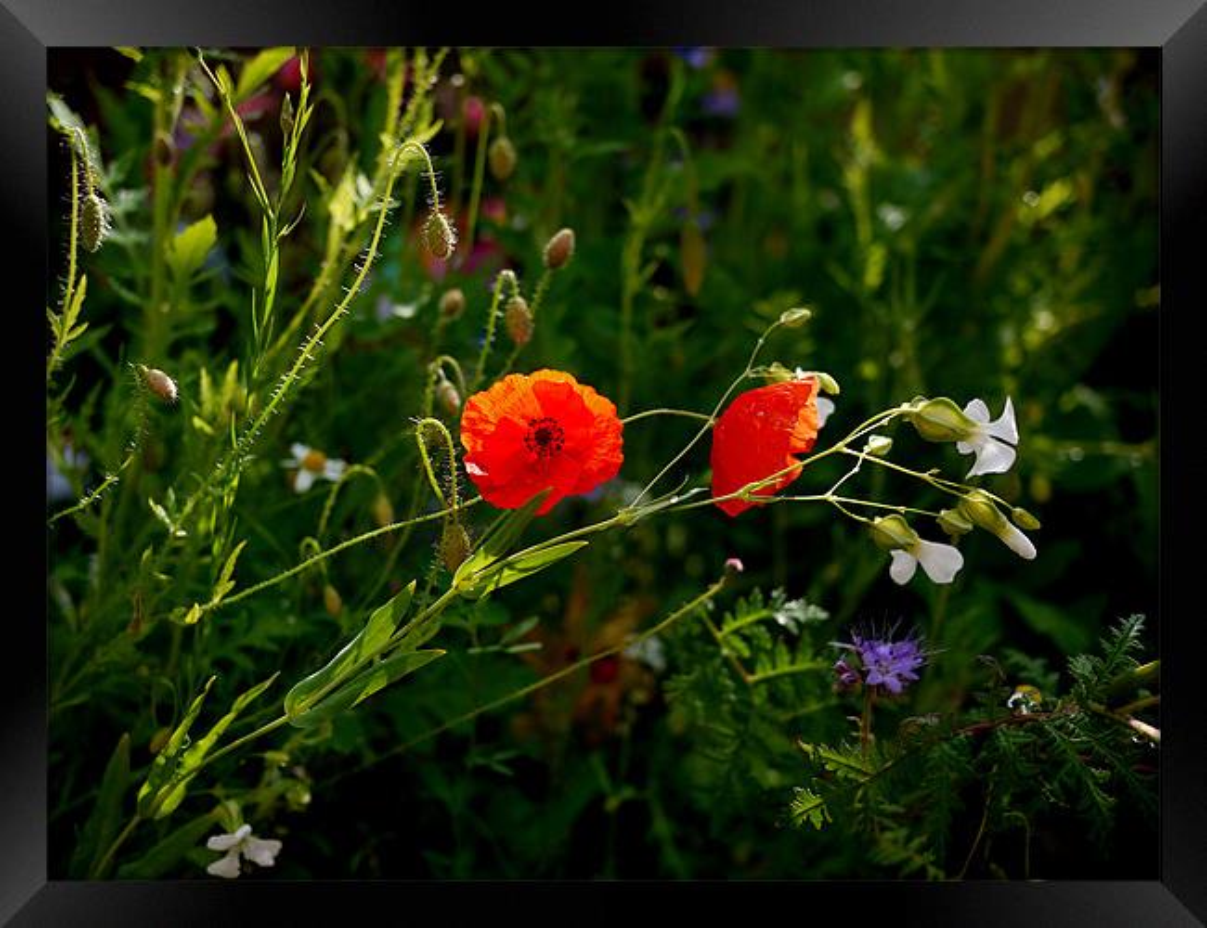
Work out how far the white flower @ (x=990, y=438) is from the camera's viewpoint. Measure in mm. Roughly 736mm from the viewpoint.
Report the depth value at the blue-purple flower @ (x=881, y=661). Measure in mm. Its depth is about 815mm.
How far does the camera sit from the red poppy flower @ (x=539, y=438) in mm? The camera is 734mm from the red poppy flower @ (x=539, y=438).
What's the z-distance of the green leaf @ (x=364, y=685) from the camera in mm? The camera is 730mm from the green leaf @ (x=364, y=685).
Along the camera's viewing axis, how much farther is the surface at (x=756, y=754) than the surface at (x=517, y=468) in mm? Looks like 152mm.
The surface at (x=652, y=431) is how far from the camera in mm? 1126mm, roughly.
